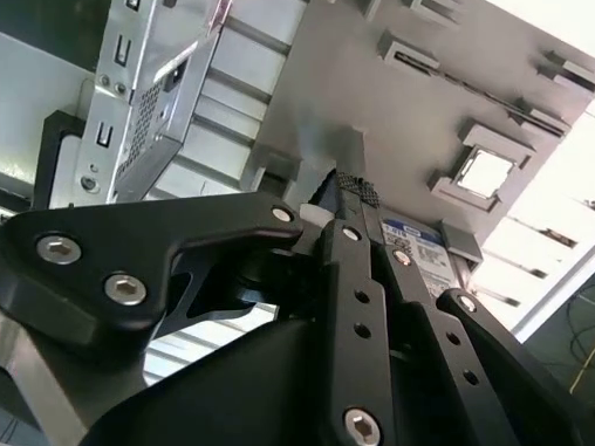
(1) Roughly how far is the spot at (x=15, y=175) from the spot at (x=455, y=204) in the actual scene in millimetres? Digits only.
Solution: 302
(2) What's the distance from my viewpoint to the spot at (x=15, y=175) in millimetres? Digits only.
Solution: 227
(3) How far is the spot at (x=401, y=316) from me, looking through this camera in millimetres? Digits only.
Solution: 108
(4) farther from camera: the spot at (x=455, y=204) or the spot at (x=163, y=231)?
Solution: spot at (x=455, y=204)
